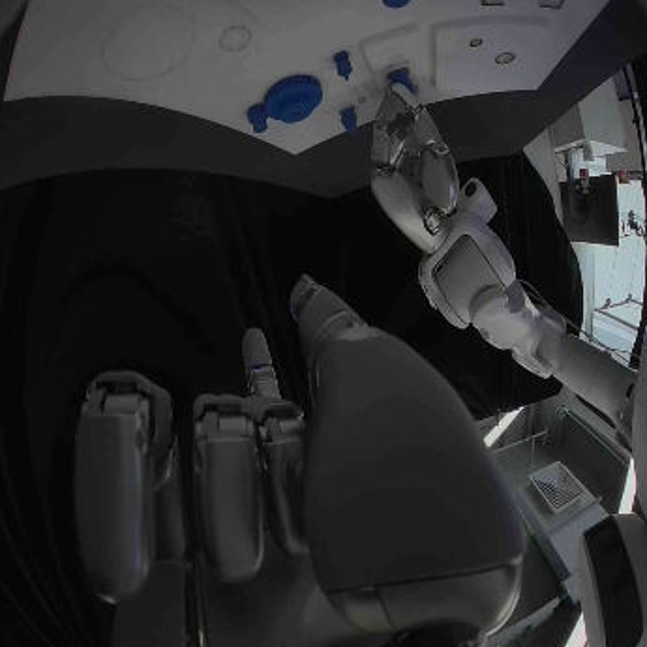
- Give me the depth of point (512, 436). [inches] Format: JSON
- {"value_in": 84.9}
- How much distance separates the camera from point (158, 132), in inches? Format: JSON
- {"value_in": 8.1}
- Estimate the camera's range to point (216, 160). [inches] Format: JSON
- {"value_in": 13.0}
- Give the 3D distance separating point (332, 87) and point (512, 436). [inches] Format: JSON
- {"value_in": 119.1}
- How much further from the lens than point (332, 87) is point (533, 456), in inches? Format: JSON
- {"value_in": 72.8}
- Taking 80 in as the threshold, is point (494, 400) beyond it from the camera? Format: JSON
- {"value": false}
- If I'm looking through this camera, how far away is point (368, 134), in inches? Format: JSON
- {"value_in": 15.5}
